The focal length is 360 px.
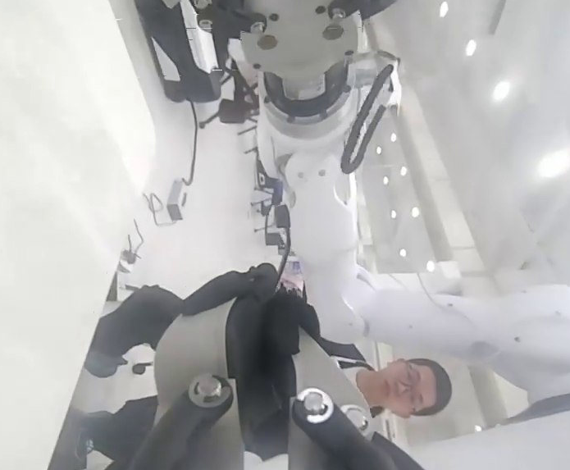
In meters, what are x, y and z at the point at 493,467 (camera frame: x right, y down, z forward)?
(0.199, 0.223, 0.318)

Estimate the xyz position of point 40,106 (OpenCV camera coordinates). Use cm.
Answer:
(-21.9, -10.9, 34.9)

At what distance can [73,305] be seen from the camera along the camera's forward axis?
347 millimetres

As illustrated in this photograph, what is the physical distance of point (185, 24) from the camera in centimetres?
230.8

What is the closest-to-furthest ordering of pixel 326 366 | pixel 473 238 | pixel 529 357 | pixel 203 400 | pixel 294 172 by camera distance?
pixel 203 400 → pixel 326 366 → pixel 294 172 → pixel 529 357 → pixel 473 238

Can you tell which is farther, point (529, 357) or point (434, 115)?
point (434, 115)

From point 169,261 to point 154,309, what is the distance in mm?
1336

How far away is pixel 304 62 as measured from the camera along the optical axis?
10.08 inches

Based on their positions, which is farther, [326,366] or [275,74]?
[275,74]

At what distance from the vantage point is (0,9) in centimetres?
32.1

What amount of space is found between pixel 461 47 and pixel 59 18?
21.895 ft

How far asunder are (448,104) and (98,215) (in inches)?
257.55

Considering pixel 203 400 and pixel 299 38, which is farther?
pixel 299 38

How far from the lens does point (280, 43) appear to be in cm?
24.2

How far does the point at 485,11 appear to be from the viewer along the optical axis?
222.63 inches

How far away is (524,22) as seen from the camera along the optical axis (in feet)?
16.883

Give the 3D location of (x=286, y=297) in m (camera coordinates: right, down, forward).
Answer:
(0.000, 0.024, 0.131)

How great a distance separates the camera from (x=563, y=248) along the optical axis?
4774 mm

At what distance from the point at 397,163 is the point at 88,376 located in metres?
5.691

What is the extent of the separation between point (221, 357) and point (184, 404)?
21 millimetres

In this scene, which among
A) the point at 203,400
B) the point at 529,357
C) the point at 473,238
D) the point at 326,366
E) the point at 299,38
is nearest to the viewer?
the point at 203,400

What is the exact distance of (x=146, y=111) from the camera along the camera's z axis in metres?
0.583

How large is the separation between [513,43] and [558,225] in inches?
91.60
